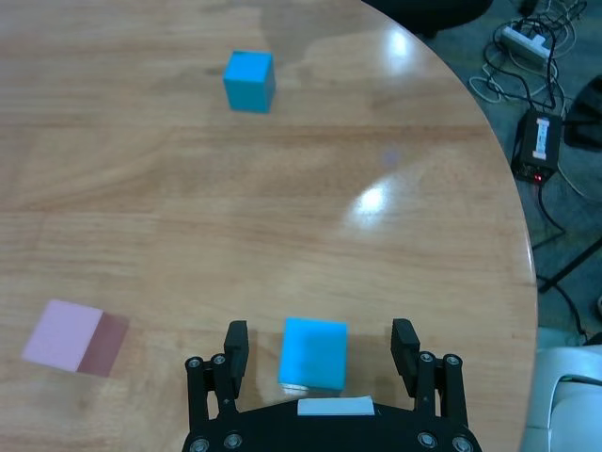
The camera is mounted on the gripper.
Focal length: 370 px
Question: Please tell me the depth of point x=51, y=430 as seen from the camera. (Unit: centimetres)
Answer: That's 18.8 centimetres.

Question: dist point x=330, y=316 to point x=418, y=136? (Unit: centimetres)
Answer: About 14.7 centimetres.

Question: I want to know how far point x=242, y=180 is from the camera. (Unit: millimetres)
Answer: Its depth is about 255 millimetres.

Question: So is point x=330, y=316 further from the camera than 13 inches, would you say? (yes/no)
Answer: no

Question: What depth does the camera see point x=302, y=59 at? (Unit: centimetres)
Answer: Depth: 30.9 centimetres.

